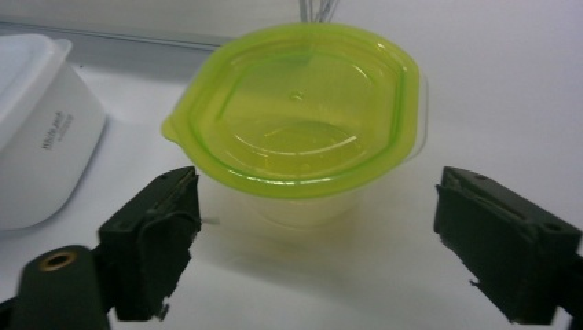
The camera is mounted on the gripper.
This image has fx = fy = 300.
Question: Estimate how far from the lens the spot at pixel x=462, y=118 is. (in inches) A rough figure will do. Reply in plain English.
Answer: The distance from the camera to the spot at pixel x=462, y=118 is 8 inches.

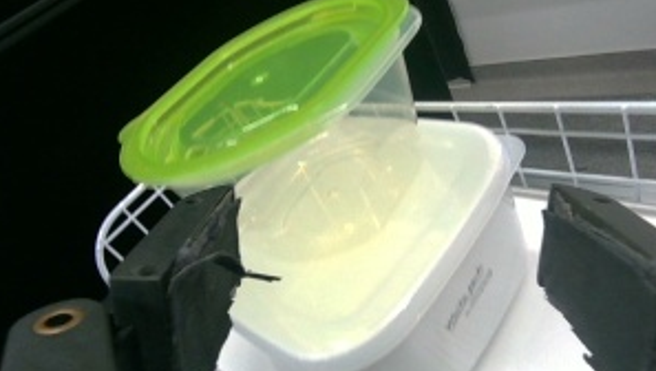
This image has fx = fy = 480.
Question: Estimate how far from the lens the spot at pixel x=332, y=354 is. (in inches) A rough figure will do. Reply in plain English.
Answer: The distance from the camera to the spot at pixel x=332, y=354 is 6 inches.

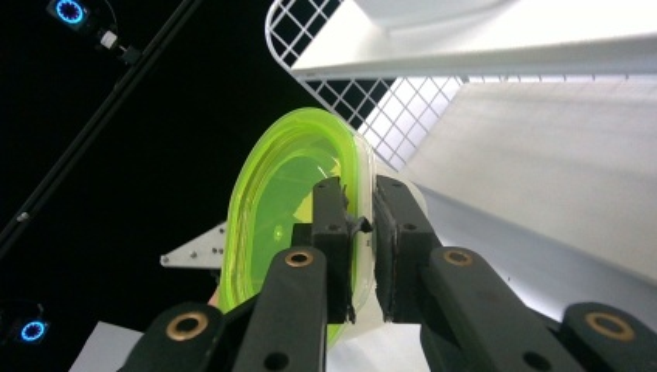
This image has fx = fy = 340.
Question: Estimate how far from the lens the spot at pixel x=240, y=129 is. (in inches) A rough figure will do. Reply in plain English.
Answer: The distance from the camera to the spot at pixel x=240, y=129 is 45 inches.

